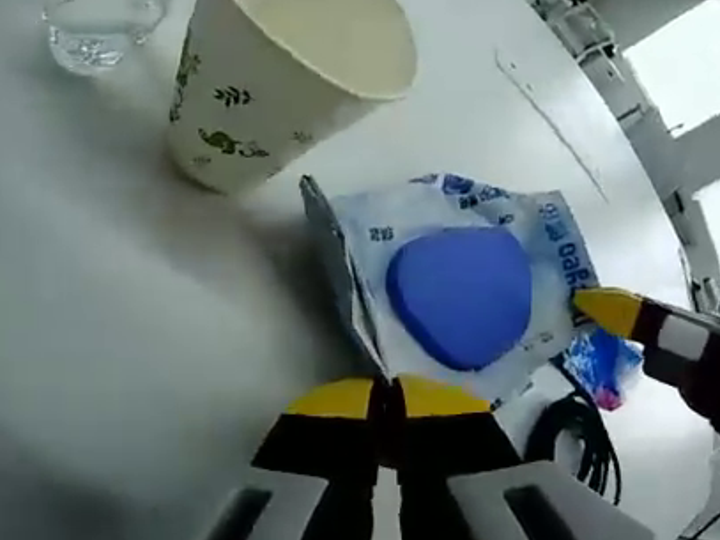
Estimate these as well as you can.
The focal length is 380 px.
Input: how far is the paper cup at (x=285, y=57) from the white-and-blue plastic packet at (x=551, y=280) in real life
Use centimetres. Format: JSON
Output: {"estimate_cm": 20.9}
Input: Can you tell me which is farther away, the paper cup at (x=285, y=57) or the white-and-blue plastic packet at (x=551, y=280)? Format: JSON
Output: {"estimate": "white-and-blue plastic packet"}
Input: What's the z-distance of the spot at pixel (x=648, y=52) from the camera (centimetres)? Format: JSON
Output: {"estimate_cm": 269.4}
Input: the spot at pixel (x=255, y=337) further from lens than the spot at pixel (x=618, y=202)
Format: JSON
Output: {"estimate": false}
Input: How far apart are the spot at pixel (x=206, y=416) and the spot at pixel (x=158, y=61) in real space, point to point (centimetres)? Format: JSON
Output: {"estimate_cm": 14.4}
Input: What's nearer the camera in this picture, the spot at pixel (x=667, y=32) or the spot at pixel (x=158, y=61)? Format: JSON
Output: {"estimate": "spot at pixel (x=158, y=61)"}
